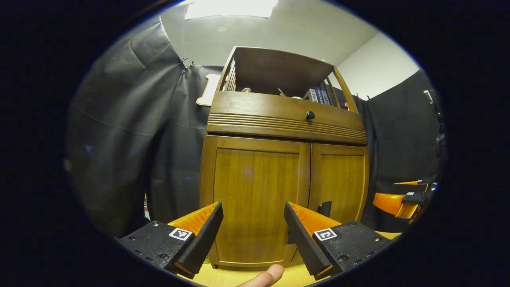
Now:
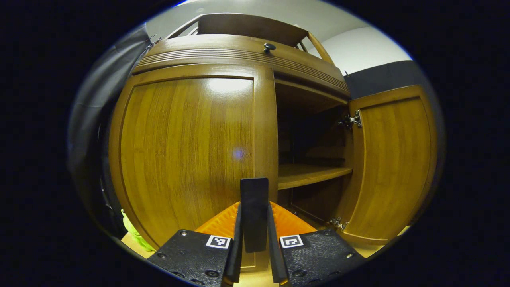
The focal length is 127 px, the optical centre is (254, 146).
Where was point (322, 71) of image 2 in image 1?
[346, 127]
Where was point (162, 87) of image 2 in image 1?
[243, 155]
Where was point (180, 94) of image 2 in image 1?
[258, 163]
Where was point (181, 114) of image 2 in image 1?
[260, 176]
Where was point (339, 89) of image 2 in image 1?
[358, 139]
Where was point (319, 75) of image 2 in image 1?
[343, 132]
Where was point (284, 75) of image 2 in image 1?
[320, 140]
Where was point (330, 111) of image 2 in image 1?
hidden
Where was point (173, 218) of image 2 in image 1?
[246, 232]
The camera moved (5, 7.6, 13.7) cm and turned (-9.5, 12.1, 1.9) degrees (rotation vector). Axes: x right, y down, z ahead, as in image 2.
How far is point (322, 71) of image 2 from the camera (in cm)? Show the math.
Match in image 1: (346, 127)
Lens distortion: too large to triangulate
Depth ≈ 24.0 cm
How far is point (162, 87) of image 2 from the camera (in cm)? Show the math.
Match in image 1: (243, 155)
Lens distortion: too large to triangulate
Depth ≈ 12.9 cm
